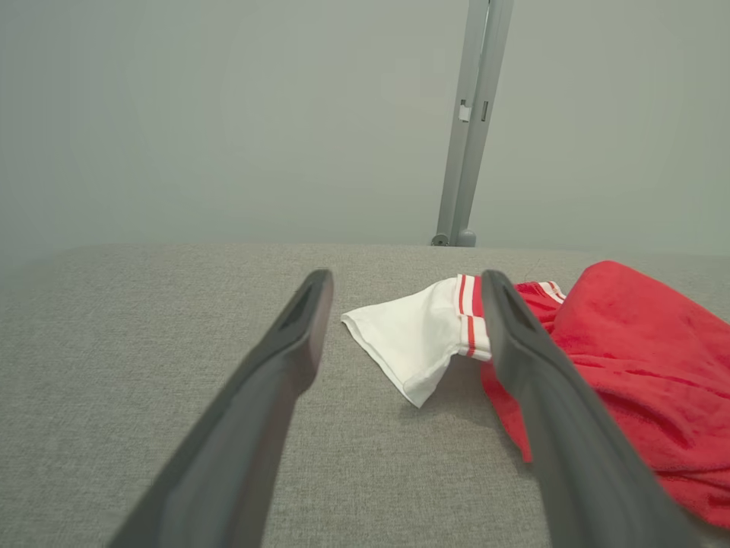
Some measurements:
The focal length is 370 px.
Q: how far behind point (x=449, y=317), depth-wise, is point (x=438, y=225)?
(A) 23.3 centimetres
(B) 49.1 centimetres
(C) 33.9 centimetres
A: B
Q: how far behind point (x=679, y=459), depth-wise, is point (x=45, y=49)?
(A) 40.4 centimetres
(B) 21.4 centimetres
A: A
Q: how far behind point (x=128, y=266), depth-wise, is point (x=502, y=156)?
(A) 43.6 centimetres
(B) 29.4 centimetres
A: B
